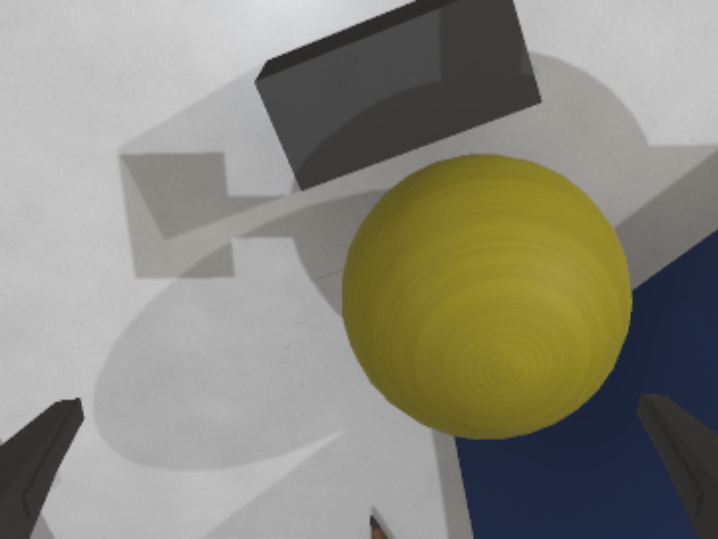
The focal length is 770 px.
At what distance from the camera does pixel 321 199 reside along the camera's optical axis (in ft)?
0.688

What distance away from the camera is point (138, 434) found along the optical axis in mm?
242

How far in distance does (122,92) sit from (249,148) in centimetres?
3.5

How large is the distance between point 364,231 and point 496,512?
0.080 metres

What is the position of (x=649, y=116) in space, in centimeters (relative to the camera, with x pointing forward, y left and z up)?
(20.1, -7.5, 3.9)

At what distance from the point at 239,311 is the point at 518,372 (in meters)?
0.096

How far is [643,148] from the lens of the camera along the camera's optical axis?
20.4 cm

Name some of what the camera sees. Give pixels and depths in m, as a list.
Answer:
- ball [486,297]: 0.152 m
- block [400,80]: 0.169 m

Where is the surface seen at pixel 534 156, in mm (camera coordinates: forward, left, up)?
(205, -46, 30)

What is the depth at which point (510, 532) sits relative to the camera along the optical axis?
0.616ft

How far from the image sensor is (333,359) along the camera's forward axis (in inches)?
9.09

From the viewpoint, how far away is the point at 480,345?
0.153 m

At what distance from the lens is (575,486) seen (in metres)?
0.183

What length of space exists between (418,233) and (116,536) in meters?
0.169

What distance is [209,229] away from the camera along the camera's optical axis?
213 millimetres
